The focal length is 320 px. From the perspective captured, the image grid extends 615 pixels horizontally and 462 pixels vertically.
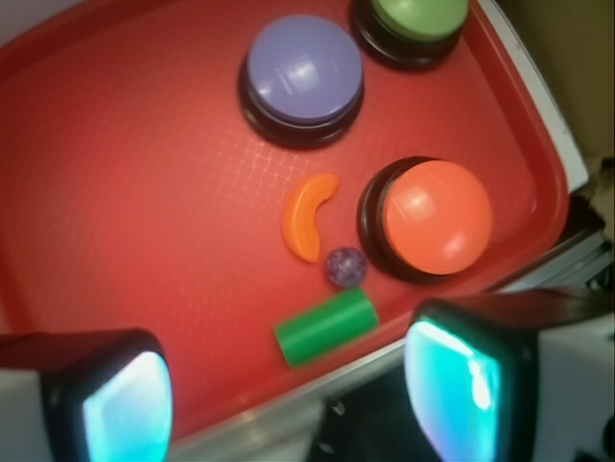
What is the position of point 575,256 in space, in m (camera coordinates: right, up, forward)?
(0.212, -0.019, 0.242)

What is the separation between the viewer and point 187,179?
21.1 cm

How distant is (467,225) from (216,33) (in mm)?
219

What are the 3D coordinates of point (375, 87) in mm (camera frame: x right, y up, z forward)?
(51, 107, 237)

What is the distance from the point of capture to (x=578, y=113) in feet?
0.877

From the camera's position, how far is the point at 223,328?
20.4 cm

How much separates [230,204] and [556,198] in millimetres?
243

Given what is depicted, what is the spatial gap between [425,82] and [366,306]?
176 millimetres

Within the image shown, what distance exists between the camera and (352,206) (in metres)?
0.225

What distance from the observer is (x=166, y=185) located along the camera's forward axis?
20.9 cm

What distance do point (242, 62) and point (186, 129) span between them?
0.059 meters

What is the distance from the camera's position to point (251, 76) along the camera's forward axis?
0.191 m

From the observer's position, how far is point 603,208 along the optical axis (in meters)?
0.255

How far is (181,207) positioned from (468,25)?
26.7cm

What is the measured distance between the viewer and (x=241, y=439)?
19.6 centimetres

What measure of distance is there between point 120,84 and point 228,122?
82mm

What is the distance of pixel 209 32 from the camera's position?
0.734 feet

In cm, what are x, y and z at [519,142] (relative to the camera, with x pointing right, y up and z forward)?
(16.9, 7.1, 25.0)
